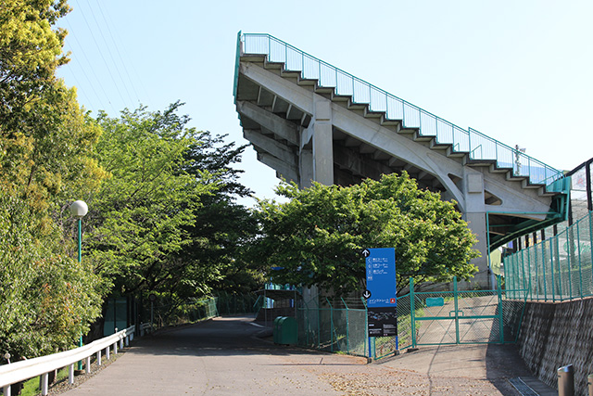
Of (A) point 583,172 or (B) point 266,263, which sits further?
(A) point 583,172

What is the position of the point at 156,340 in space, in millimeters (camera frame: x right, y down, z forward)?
(-6720, 6831, 29469)

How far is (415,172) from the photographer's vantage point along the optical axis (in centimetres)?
3872

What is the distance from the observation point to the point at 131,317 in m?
31.9

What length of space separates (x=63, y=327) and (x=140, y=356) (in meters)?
5.94

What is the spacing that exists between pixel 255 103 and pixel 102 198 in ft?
57.0

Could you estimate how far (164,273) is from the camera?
37.4m

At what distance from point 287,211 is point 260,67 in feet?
34.6

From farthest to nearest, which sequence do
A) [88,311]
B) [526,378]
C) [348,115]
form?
[348,115]
[88,311]
[526,378]

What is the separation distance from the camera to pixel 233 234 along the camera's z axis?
3366cm

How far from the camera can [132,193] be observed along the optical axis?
998 inches

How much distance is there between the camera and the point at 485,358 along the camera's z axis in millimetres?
17453

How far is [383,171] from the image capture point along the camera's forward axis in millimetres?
39625

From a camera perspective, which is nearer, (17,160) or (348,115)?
(17,160)

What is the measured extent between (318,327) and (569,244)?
13822 millimetres

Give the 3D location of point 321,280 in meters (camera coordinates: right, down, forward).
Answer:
(1.03, 3.47, 25.92)

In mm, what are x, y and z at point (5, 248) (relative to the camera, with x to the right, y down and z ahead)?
(-6017, 1033, 12711)

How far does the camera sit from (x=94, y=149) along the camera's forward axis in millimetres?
25672

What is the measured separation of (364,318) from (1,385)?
47.4 feet

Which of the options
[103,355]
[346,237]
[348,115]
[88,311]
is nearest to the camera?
[88,311]

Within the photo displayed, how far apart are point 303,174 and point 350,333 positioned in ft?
62.9

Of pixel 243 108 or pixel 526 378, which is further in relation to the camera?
pixel 243 108

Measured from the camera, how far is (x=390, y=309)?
65.1 feet
